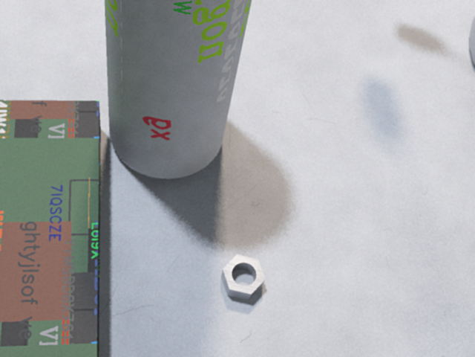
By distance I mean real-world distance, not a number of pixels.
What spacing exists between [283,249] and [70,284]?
97 mm

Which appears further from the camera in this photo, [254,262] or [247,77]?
[247,77]

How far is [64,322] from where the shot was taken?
302 mm

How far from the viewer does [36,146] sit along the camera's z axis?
335mm

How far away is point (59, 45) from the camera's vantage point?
15.38 inches

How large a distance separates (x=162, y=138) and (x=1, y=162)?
67 mm

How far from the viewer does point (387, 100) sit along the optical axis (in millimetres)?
399

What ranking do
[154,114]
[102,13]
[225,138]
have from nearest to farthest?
1. [154,114]
2. [225,138]
3. [102,13]

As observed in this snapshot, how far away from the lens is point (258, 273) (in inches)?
13.33

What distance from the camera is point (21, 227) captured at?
0.318 m

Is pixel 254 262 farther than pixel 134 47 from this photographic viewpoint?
Yes

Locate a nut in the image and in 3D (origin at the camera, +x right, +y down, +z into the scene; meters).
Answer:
[246, 265], at (0.004, 0.038, 0.343)

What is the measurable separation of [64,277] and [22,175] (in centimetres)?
4.9

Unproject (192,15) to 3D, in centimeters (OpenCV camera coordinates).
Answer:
(-1.5, -5.3, 25.9)

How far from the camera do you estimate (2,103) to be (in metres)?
0.343

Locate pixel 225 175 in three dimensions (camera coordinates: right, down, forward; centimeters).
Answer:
(-0.5, -0.2, 36.8)

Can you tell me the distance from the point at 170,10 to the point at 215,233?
0.126 meters

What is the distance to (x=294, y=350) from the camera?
334 millimetres
